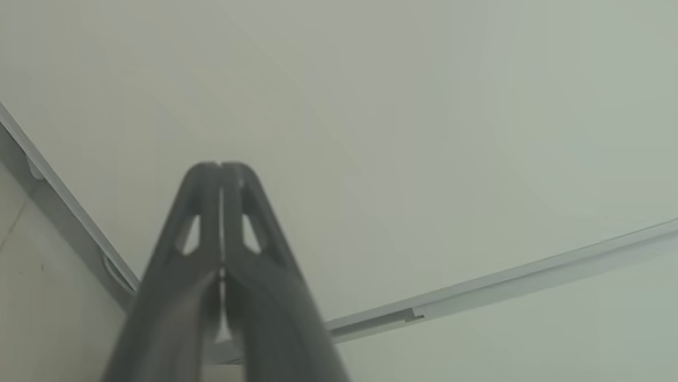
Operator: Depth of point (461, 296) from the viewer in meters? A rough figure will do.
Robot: 1.01
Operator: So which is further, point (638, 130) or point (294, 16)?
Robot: point (638, 130)
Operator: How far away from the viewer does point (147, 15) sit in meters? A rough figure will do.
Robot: 0.64
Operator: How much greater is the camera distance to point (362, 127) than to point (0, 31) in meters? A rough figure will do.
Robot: 0.16
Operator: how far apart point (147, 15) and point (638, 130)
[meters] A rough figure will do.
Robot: 0.66
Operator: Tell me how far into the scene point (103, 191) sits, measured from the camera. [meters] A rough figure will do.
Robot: 0.82
